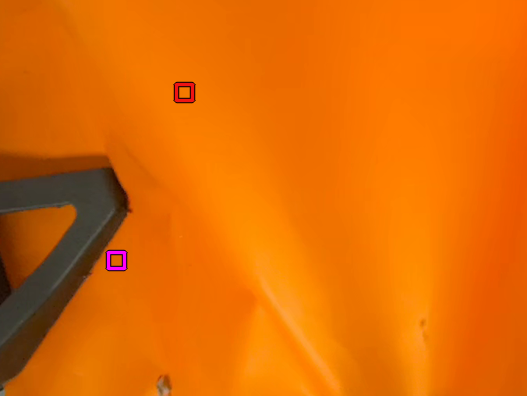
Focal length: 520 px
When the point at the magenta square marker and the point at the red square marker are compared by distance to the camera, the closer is the point at the red square marker.
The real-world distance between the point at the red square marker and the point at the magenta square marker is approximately 87 mm.
